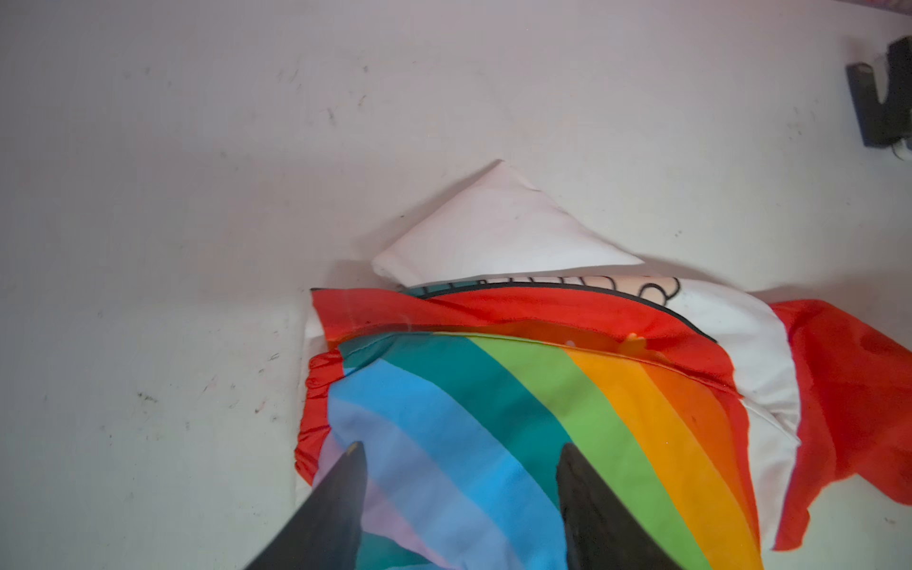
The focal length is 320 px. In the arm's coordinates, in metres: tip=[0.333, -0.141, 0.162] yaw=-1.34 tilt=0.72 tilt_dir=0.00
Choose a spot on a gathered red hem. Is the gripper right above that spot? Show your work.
Gathered red hem: at (311, 420)
Going straight down, the gripper lands at: (421, 407)
Gap right in the picture: about -0.070 m
Gap up in the picture: about -0.007 m
Picture right, in the arm's axes = (cos(yaw), sin(yaw)) = (cos(-1.34), sin(-1.34)) = (0.229, -0.973)
Picture up, in the arm's axes = (-sin(yaw), cos(yaw)) = (0.973, 0.229)
Move = gap right * picture right + gap up * picture up = -0.070 * (0.229, -0.973) + (-0.007) * (0.973, 0.229) = (-0.023, 0.067) m
Target = tip + move = (0.333, -0.141) + (-0.023, 0.067) = (0.310, -0.074) m
Distance to move = sqrt((-0.023)^2 + 0.067^2) = 0.071 m
Lined up (within 0.02 m)? 0.071 >= 0.02, so no
